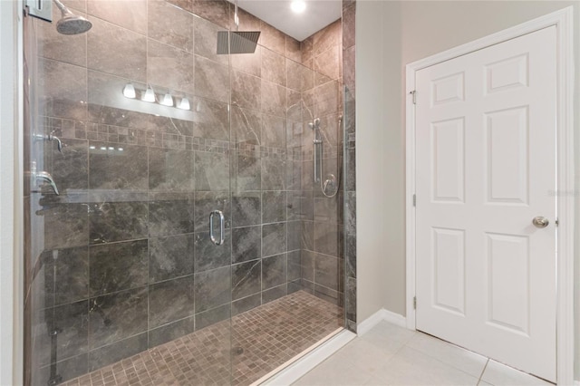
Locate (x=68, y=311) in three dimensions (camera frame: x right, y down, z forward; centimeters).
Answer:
(-131, 70, 141)

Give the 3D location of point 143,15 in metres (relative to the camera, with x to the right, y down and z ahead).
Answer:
(-1.01, -1.22, 1.65)

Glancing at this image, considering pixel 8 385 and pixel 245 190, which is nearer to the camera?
pixel 8 385

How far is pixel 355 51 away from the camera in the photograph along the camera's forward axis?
1958 mm

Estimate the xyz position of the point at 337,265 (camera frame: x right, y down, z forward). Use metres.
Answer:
(0.45, 0.69, 2.26)

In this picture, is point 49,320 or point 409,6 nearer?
point 49,320

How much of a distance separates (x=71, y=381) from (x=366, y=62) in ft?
9.93

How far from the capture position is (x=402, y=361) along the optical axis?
5.34 feet

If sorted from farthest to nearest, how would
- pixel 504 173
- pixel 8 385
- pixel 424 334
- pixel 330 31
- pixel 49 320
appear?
pixel 330 31 → pixel 424 334 → pixel 504 173 → pixel 49 320 → pixel 8 385

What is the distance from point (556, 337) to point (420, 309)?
2.47 ft

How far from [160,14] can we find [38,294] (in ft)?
6.14

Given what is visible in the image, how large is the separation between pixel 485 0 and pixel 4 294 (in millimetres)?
2858

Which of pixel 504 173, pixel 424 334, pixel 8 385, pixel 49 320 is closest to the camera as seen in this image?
pixel 8 385

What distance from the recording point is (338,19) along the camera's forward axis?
252 centimetres

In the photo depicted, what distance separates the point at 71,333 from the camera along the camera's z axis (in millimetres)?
1424

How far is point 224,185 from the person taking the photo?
186cm

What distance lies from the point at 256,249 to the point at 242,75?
1713mm

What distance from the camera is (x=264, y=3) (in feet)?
7.43

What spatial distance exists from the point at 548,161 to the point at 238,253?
231 centimetres

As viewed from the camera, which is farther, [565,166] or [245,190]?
[245,190]

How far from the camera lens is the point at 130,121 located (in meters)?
1.63

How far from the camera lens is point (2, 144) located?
0.66 meters

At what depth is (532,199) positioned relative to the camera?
149cm
